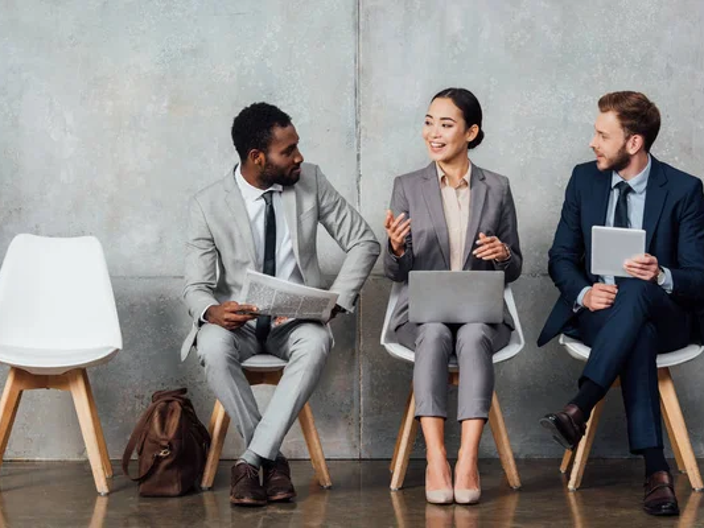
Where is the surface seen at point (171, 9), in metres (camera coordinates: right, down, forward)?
(-0.81, -1.13, 5.21)

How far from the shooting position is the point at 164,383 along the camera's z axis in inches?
206

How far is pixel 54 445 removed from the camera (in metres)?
5.23

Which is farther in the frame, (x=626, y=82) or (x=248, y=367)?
(x=626, y=82)

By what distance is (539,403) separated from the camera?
519 cm

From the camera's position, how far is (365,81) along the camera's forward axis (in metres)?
5.17

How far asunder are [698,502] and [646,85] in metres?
1.93

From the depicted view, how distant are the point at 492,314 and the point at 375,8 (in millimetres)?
1622

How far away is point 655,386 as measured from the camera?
4.14 meters

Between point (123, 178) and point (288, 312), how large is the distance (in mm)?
1411

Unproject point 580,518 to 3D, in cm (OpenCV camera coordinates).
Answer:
(76, 84, 387)

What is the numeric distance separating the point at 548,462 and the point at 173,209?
1997 millimetres

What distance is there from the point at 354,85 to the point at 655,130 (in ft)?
4.47

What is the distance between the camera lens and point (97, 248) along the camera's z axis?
191 inches

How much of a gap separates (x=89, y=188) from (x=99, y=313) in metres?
0.74

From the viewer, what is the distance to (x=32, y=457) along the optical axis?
522 cm

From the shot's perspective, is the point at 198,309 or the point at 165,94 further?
the point at 165,94

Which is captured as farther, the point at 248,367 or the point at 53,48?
the point at 53,48

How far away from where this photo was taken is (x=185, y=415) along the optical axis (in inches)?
173

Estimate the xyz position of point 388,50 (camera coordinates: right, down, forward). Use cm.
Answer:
(16, -94, 516)

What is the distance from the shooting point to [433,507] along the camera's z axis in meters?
4.05
